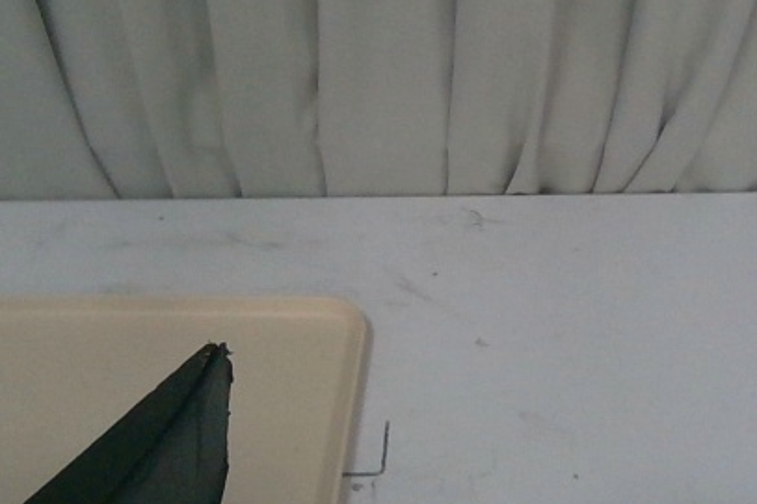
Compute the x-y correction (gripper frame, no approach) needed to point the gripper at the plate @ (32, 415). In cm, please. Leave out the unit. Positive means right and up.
(-24.7, -26.2)

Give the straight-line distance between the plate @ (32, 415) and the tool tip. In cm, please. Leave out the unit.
42.5

